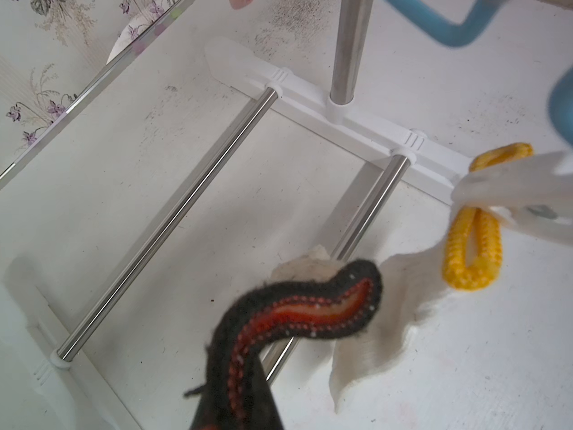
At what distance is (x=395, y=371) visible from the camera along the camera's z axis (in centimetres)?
28.9

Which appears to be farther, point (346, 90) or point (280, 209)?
point (280, 209)

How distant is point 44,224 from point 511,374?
0.502 meters

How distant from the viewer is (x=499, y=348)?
29.3cm

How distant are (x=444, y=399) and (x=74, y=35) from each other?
1.952ft

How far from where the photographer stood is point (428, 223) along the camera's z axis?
1.077 ft

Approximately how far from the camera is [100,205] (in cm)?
35.2

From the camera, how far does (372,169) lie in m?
0.351

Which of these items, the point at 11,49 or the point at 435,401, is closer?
the point at 435,401

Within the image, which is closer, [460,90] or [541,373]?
[541,373]

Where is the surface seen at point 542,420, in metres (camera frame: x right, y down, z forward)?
(0.190, 0.144, 0.277)

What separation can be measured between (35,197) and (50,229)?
0.188 feet

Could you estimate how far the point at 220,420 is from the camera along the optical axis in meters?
0.069

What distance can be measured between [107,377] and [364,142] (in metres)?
0.343

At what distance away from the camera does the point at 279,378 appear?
11.34 inches

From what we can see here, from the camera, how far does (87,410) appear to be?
0.813ft

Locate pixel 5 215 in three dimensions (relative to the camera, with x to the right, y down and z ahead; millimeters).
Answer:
(-375, 2, 353)
